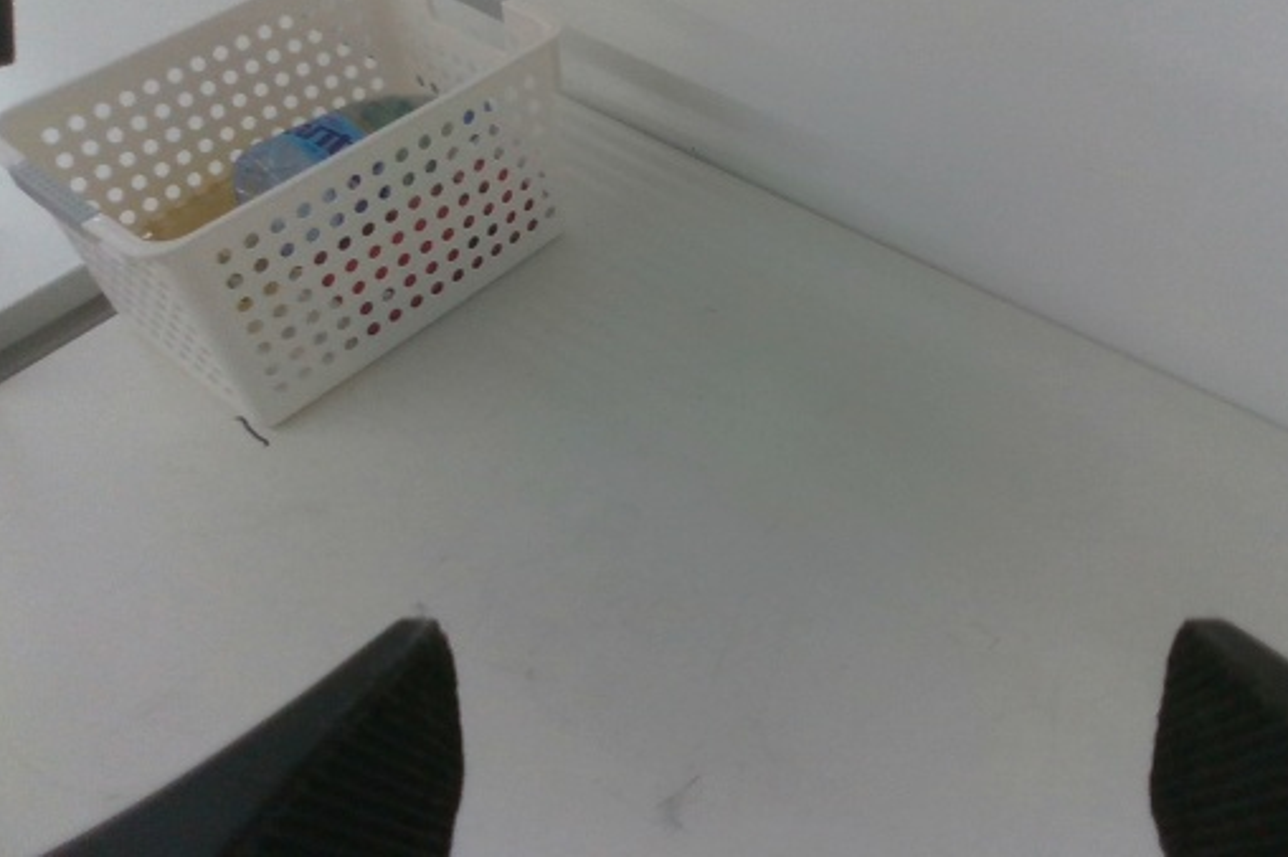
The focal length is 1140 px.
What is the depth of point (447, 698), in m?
0.116
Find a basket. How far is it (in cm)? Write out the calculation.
Pixel: (277, 297)
Edges: (104, 292), (528, 10)
Apparent span = √((528 - 104)² + (292 - 10)²) = 509 px
Physical span ≈ 27.9 cm
Depth = focal length · physical span / apparent span = 1140 · 27.9 / 509 = 62.5 cm
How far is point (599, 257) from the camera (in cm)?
74.2
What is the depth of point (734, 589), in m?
0.564
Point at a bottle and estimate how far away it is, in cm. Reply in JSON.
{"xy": [272, 158], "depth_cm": 63.0}
